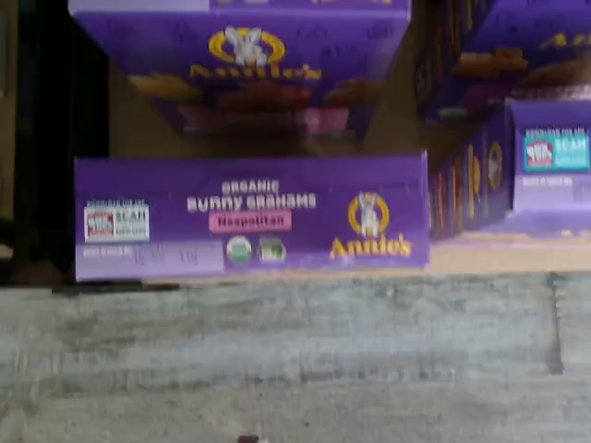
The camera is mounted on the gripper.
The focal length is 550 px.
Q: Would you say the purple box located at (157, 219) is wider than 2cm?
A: yes
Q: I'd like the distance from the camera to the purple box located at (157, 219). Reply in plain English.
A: The distance between the lens and the purple box located at (157, 219) is 21.4cm.
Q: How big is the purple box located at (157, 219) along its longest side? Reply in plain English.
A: The real-world length of the purple box located at (157, 219) comes to approximately 13.5cm.
